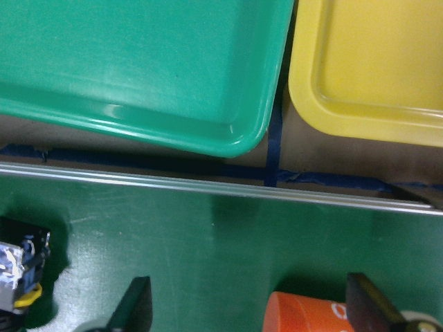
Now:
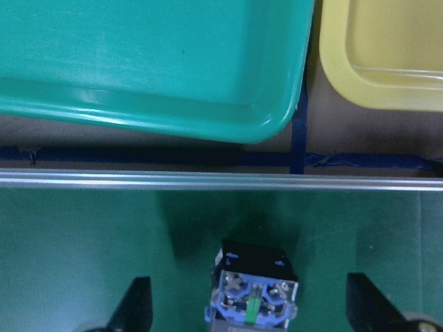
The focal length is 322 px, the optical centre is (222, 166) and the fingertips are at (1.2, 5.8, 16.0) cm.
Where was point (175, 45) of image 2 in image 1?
[170, 69]
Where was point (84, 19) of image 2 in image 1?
[96, 43]
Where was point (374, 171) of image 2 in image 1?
[339, 190]
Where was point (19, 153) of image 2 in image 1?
[33, 151]
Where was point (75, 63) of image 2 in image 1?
[86, 79]
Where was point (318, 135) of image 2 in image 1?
[290, 154]
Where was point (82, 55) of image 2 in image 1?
[92, 73]
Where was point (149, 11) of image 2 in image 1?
[150, 40]
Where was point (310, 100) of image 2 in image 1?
[284, 124]
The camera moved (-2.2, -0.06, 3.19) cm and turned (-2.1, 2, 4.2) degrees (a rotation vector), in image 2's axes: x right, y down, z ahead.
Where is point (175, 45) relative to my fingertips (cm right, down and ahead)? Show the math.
Same point in image 1: (170, 69)
Lens distortion: small
Without the rotation = (170, 69) rotated by (2.1, -2, -4.2) degrees = (150, 60)
Disparity in x = 150 - 175 = -25 px
Pixels from centre = 150 - 222 = -72 px
Depth = (focal length × move right - pixels from centre × move ahead) / disparity = (322 × (-2.2) - (-72) × 3.19) / (-25) = (-708.4 - (-229.68)) / (-25) = -478.72 / (-25) = 19.1 cm
Right of the camera = (x - centre x) × depth / focal length = (175 - 222) × 19.1 / 322 = -2.8 cm
Down from the camera = (y - centre y) × depth / focal length = (45 - 166) × 19.1 / 322 = -7.2 cm
Offset = (right, down, depth) - fingertips = (-2.8, -7.2, 19.1) - (1.2, 5.8, 16.0) = (-4.0, -13.0, 3.1) cm
Between the fingers? no
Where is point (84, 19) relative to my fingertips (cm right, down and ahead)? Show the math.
Same point in image 1: (96, 43)
Lens distortion: small
Without the rotation = (96, 43) rotated by (2.1, -2, -4.2) degrees = (71, 38)
Disparity in y = 38 - 19 = 19 px
Pixels from centre = 38 - 166 = -128 px
Depth = (focal length × move down - pixels from centre × move ahead) / disparity = (322 × (-0.06) - (-128) × 3.19) / 19 = (-19.32 - (-408.32)) / 19 = 389 / 19 = 20.5 cm
Right of the camera = (x - centre x) × depth / focal length = (84 - 222) × 20.5 / 322 = -8.8 cm
Down from the camera = (y - centre y) × depth / focal length = (19 - 166) × 20.5 / 322 = -9.4 cm
Offset = (right, down, depth) - fingertips = (-8.8, -9.4, 20.5) - (1.2, 5.8, 16.0) = (-10.0, -15.2, 4.5) cm
Between the fingers? no
